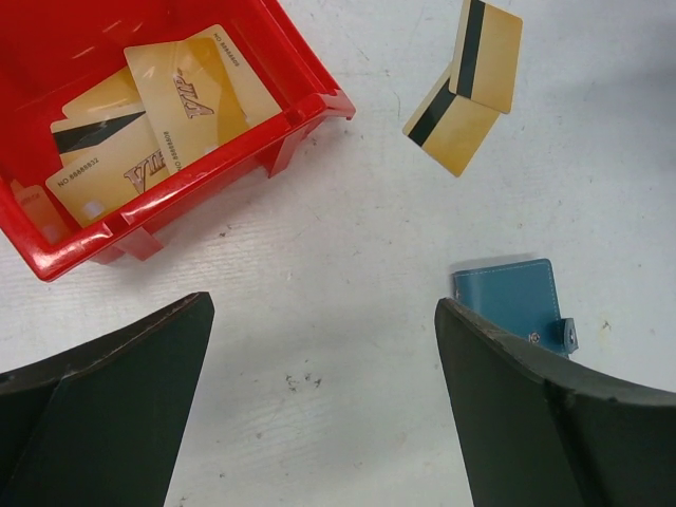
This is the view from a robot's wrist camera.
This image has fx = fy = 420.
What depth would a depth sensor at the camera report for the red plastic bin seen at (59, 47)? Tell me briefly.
About 8.3 inches from the camera.
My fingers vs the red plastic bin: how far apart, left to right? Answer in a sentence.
It comes to 5.5 inches left.
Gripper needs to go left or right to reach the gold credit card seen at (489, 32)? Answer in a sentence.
That's right.
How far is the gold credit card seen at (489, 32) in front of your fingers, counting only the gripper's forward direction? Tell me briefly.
About 10.2 inches, forward only.
